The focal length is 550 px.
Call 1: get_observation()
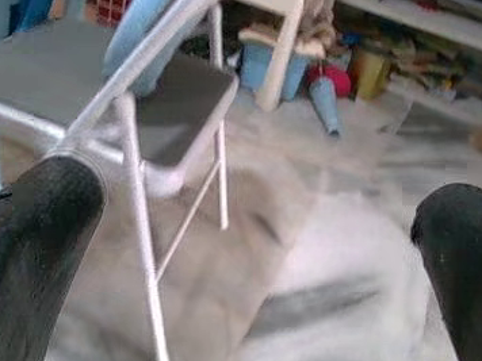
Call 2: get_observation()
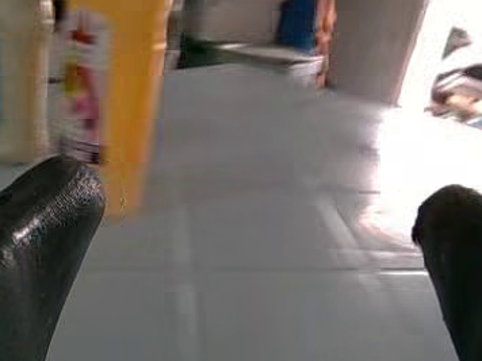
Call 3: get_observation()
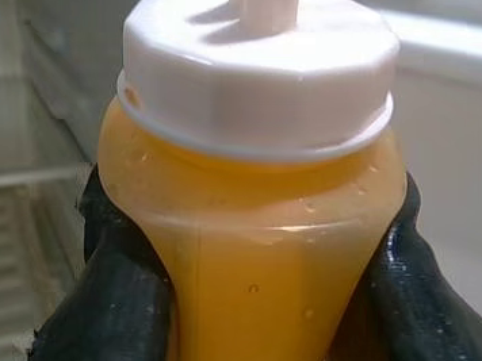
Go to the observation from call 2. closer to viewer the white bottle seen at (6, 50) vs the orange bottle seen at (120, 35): orange bottle
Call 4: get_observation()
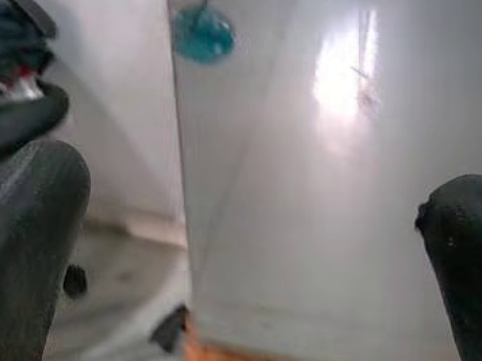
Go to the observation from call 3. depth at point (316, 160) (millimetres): 62
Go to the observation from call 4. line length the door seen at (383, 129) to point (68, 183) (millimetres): 539
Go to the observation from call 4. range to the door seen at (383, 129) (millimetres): 597
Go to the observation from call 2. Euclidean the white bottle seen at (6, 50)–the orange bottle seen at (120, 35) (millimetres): 102
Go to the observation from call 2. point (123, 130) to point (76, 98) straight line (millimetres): 31
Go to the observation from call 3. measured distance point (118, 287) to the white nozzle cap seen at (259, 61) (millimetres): 29
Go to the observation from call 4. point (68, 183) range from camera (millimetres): 91
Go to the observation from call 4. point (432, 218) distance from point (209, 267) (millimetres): 686
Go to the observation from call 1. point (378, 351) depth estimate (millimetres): 1079
